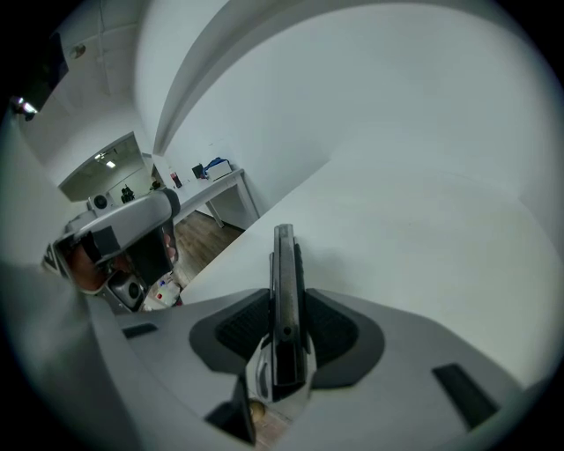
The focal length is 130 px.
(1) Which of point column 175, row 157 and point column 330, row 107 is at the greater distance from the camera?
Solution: Point column 175, row 157.
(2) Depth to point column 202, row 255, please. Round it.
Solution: 140 cm.
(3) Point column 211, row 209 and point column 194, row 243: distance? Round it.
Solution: 56 cm.
